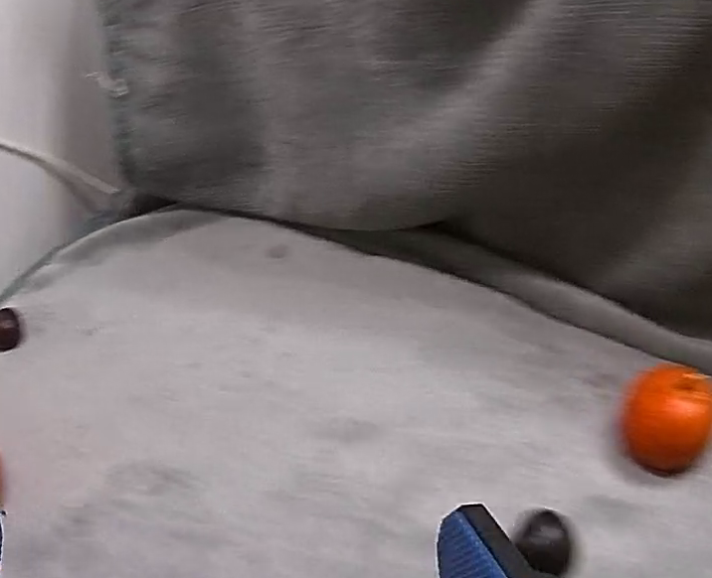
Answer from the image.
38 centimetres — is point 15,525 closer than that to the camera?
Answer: yes
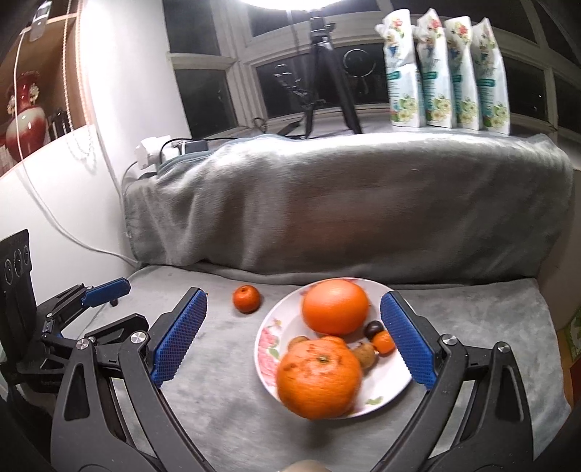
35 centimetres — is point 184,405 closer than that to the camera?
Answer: yes
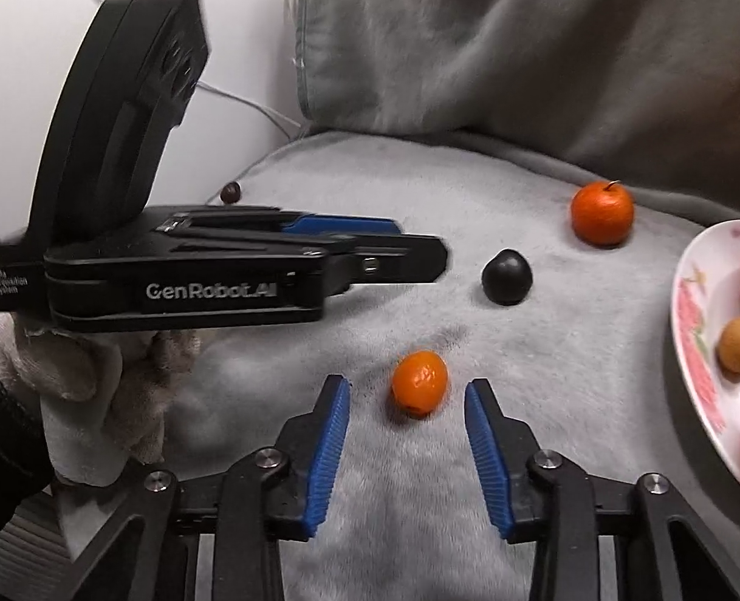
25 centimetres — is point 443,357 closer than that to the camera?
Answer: yes
